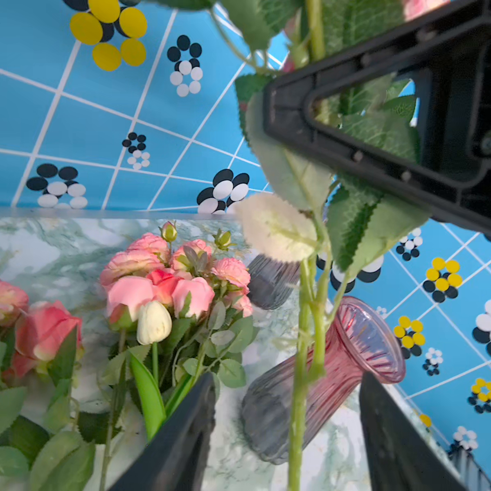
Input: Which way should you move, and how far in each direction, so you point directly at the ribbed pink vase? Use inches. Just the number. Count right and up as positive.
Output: [-0.7, -10.3]
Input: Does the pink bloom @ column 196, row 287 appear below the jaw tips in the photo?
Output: no
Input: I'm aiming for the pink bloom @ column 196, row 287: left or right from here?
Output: left
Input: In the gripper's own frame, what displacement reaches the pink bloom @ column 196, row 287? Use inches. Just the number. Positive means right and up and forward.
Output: [-4.6, -5.7, 9.4]
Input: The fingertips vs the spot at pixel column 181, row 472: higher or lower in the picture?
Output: higher
